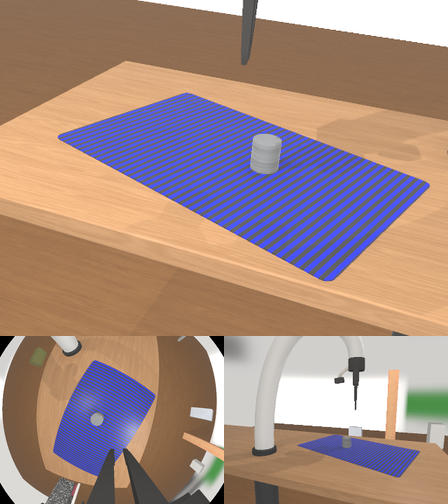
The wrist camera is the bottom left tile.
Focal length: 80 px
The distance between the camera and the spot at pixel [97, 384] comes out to 263 mm.
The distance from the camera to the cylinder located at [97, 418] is 241 mm.
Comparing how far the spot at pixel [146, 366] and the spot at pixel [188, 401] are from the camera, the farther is the spot at pixel [188, 401].
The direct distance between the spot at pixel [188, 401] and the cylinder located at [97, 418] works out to 1916 mm.
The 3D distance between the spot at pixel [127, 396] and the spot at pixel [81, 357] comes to 256 mm.
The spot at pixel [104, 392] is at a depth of 269 mm.
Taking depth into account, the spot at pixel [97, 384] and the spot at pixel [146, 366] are 216 mm apart.
